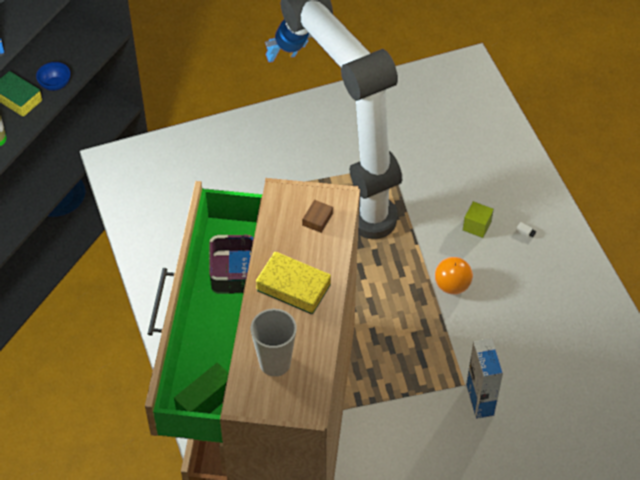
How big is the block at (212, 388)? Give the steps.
Physical size ~ 9.8 cm
Opposite edges: (186, 410), (228, 375)
Size in pixels = sqrt((228 - 186)**2 + (410 - 375)**2) = 55 px
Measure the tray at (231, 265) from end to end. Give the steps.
Physical size ~ 11.4 cm
Opposite edges: (231, 235), (231, 293)
Size in pixels = 293 - 235 = 58 px
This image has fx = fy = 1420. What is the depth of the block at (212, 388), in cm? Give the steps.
Distance from the camera = focal length * physical size / size in pixels = 1420 * 9.8 / 55 = 253.0 cm
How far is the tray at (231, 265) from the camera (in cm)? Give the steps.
Distance from the camera = focal length * physical size / size in pixels = 1420 * 11.4 / 58 = 279.1 cm
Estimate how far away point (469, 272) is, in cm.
305.8
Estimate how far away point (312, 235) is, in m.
2.603
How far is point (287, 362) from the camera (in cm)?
240.2
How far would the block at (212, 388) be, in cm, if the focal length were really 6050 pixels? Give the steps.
Distance from the camera = focal length * physical size / size in pixels = 6050 * 9.8 / 55 = 1078.0 cm
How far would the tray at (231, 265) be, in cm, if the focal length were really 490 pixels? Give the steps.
Distance from the camera = focal length * physical size / size in pixels = 490 * 11.4 / 58 = 96.3 cm
